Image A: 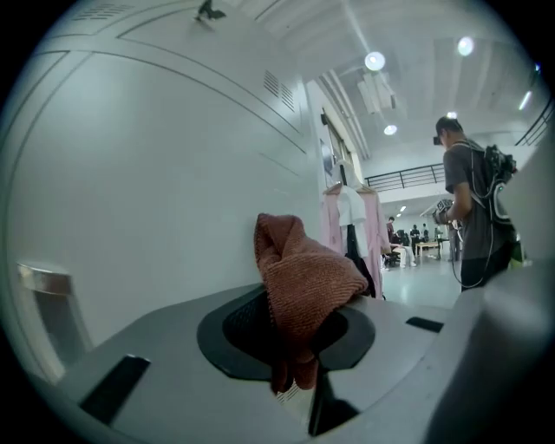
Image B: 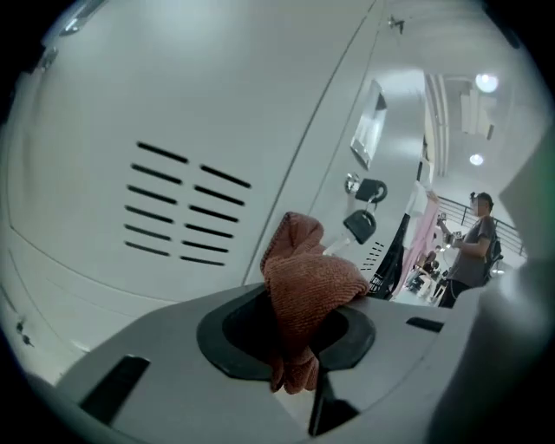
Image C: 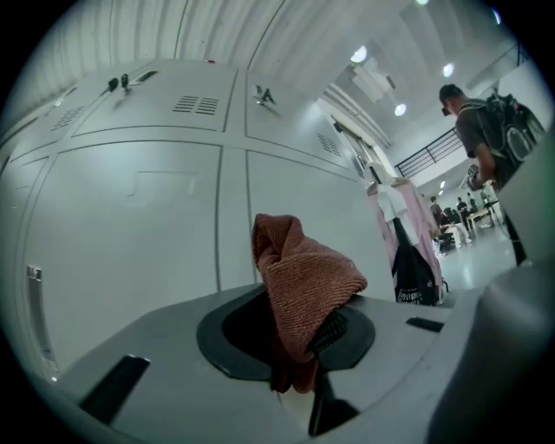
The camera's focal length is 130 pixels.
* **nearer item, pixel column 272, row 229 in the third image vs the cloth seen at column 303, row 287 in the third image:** cloth seen at column 303, row 287 in the third image
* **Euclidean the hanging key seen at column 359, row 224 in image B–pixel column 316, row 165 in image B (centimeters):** 6.0
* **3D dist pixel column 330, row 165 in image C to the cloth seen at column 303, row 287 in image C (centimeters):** 24.0
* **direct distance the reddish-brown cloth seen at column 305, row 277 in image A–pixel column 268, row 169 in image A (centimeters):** 9.8
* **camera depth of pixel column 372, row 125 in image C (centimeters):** 344.1
